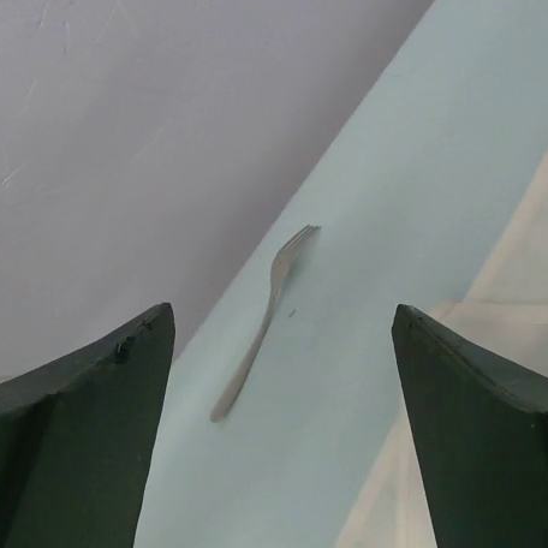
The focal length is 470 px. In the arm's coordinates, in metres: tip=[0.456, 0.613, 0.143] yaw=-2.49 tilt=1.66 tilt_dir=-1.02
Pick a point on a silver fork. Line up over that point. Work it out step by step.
Silver fork: pixel (290, 250)
Where the gripper would land: (469, 424)
Error right in the picture ≈ -0.096 m
Error up in the picture ≈ 0.180 m
Picture right, in the arm's axes = (cos(yaw), sin(yaw)) = (cos(-2.49), sin(-2.49)) = (-0.795, -0.606)
Picture up, in the arm's axes = (-sin(yaw), cos(yaw)) = (0.606, -0.795)
Move = error right * picture right + error up * picture up = -0.096 * (-0.795, -0.606) + 0.180 * (0.606, -0.795) = (0.185, -0.085) m
Goal = tip + move = (0.456, 0.613) + (0.185, -0.085) = (0.641, 0.528) m
Distance to move = sqrt(0.185^2 + (-0.085)^2) = 0.204 m
Lined up before moving (within 0.02 m)? 0.204 >= 0.02, so no
